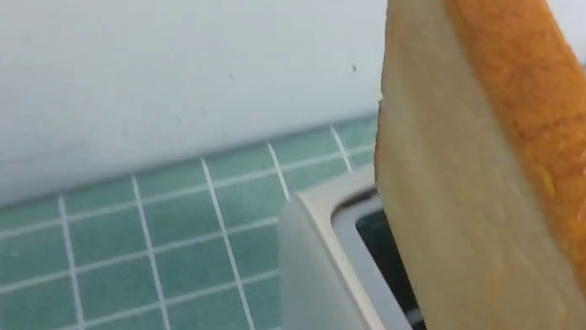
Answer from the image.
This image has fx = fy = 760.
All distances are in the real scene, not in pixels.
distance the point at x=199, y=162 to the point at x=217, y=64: 78 mm
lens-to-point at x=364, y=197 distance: 289 mm
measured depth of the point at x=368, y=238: 279 mm
